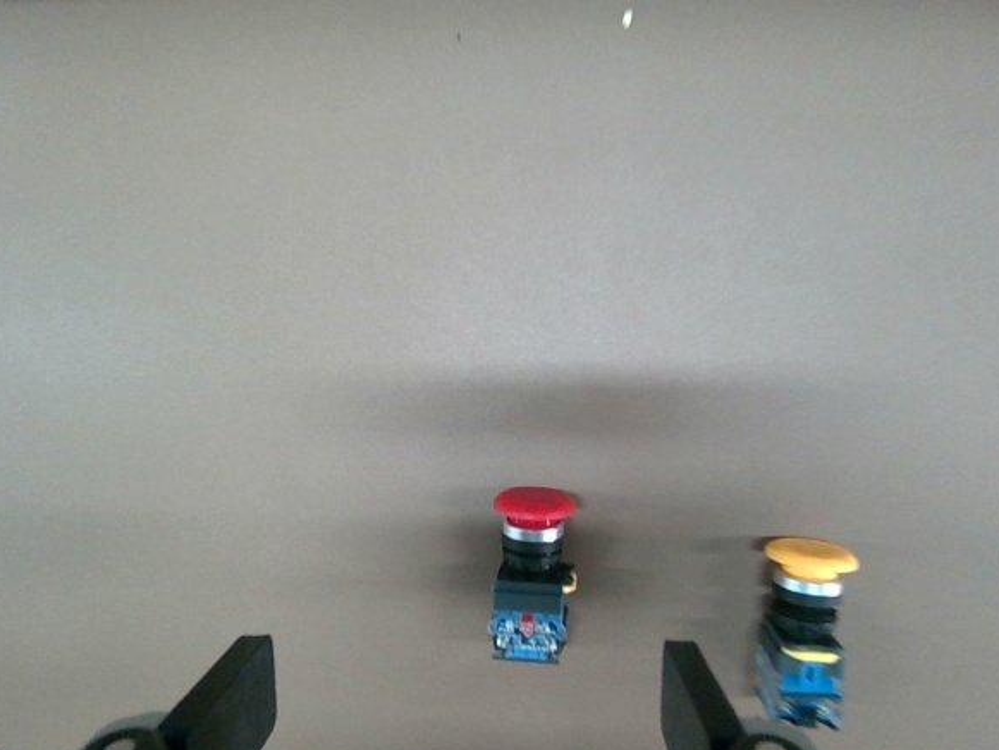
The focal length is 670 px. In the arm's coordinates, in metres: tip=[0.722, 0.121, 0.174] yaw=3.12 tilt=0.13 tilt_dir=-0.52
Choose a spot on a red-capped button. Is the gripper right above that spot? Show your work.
Red-capped button: at (535, 508)
Where the gripper would land: (527, 530)
Gap right in the picture ~ 0.004 m
Gap up in the picture ~ 0.010 m
Picture right, in the arm's axes = (cos(yaw), sin(yaw)) = (cos(3.12), sin(3.12)) = (-1.000, 0.022)
Picture up, in the arm's axes = (-sin(yaw), cos(yaw)) = (-0.022, -1.000)
Move = gap right * picture right + gap up * picture up = 0.004 * (-1.000, 0.022) + 0.010 * (-0.022, -1.000) = (-0.004, -0.010) m
Goal = tip + move = (0.722, 0.121) + (-0.004, -0.010) = (0.718, 0.111) m
Length of the move = sqrt((-0.004)**2 + (-0.010)**2) = 0.011 m
Lined up (within 0.02 m)? 0.011 < 0.02, so yes
